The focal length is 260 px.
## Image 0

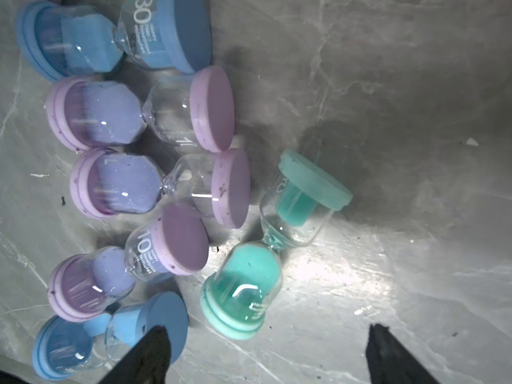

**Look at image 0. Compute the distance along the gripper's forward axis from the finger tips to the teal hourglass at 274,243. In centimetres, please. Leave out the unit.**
6

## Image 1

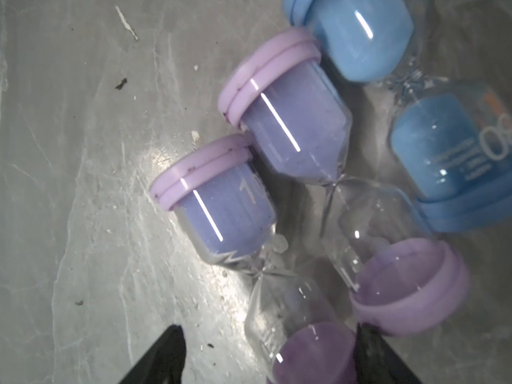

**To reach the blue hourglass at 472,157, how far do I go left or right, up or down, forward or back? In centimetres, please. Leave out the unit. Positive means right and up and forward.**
[6, 6, 2]

